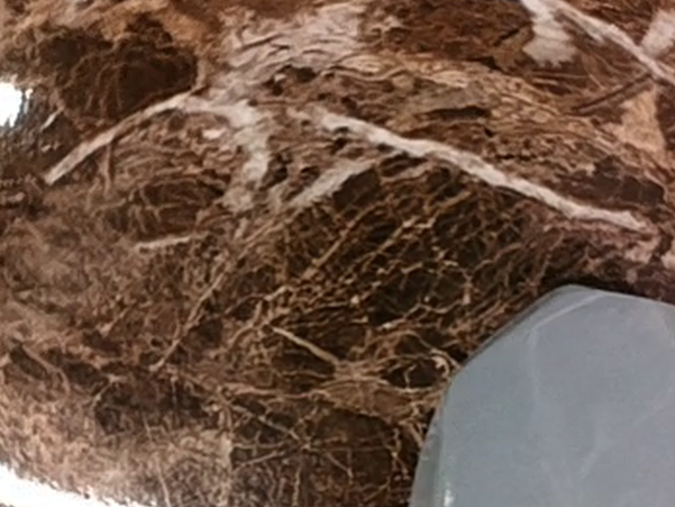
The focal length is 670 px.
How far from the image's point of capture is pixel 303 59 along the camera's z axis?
0.475ft

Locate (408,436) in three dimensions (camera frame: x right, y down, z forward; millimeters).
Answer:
(17, 45, 160)

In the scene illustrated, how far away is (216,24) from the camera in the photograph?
5.69 inches

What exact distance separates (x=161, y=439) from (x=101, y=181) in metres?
0.067

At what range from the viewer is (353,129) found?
14.7 cm

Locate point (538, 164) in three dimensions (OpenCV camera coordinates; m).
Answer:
(0.045, -0.021, 0.146)

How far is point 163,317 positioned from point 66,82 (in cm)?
6.2

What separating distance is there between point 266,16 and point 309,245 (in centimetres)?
5.3

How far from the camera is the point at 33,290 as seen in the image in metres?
0.159

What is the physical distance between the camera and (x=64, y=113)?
0.150 meters

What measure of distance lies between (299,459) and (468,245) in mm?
68

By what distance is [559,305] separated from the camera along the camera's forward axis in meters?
0.146

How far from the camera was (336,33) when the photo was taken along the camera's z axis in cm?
14.3

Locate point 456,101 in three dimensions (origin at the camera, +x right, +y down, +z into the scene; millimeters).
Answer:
(26, -34, 144)

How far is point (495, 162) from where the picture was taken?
0.146 m

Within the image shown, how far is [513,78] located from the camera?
142 mm

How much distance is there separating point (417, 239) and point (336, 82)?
1.58 inches
